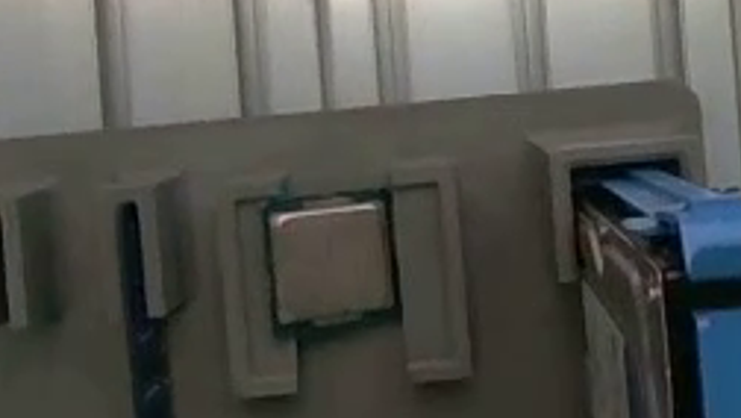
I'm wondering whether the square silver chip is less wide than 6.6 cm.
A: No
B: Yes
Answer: B
